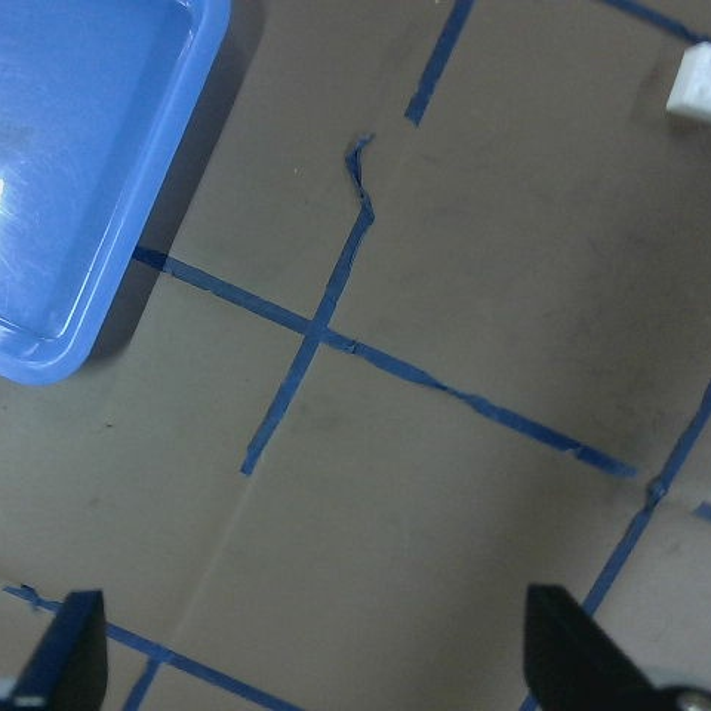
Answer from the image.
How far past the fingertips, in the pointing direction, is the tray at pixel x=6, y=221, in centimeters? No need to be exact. Roughly 26 cm
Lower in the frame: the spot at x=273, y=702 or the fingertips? The spot at x=273, y=702
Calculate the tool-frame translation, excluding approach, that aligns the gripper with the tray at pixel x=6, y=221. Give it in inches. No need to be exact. 6 in left / 4 in up
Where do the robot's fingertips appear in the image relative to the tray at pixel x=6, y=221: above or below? Below
